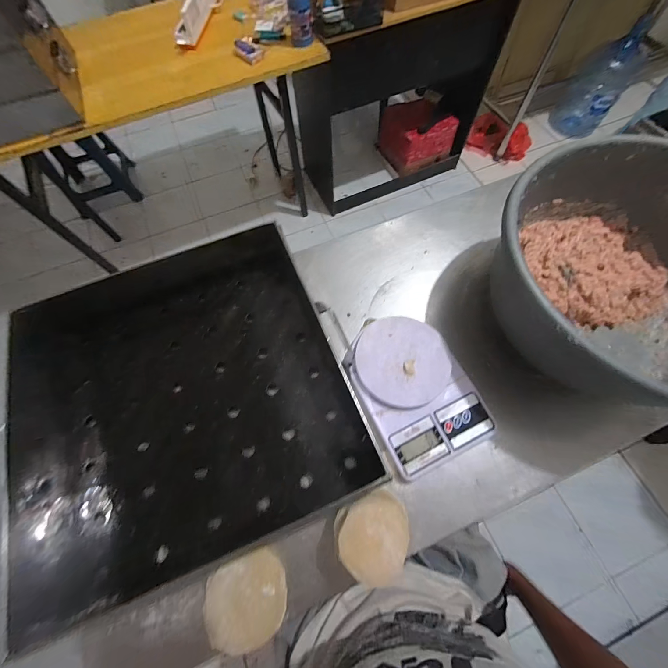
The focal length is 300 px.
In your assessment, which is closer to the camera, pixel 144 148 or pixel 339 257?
pixel 339 257

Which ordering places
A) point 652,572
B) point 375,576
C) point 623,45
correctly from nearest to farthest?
1. point 375,576
2. point 652,572
3. point 623,45

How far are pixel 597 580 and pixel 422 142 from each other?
1.949m

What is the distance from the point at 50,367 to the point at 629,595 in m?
1.733

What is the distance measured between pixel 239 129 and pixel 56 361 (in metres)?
1.984

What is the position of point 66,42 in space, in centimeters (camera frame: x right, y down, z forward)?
(-84.4, -92.1, 93.8)

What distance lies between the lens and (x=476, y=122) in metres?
1.651

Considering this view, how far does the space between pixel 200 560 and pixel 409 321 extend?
41.7 cm

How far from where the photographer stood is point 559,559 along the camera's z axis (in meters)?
1.093

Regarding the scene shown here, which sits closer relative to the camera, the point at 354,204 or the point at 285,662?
the point at 285,662

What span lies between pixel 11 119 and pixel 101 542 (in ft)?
3.875

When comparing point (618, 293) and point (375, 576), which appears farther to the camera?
point (618, 293)

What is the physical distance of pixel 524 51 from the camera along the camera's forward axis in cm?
161.2

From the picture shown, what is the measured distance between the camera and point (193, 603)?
1.192ft

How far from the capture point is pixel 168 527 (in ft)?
1.245

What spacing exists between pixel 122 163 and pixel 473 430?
2.247 meters

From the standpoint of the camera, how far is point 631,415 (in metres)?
0.458

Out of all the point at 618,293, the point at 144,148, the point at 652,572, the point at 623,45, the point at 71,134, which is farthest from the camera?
the point at 144,148

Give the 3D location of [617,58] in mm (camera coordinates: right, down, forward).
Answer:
(1367, -1328, 1433)

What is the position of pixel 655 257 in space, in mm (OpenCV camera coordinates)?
(519, -123, 479)

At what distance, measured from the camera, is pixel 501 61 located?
172.0cm

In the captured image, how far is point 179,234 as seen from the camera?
1.588m

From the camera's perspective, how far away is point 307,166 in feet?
5.252
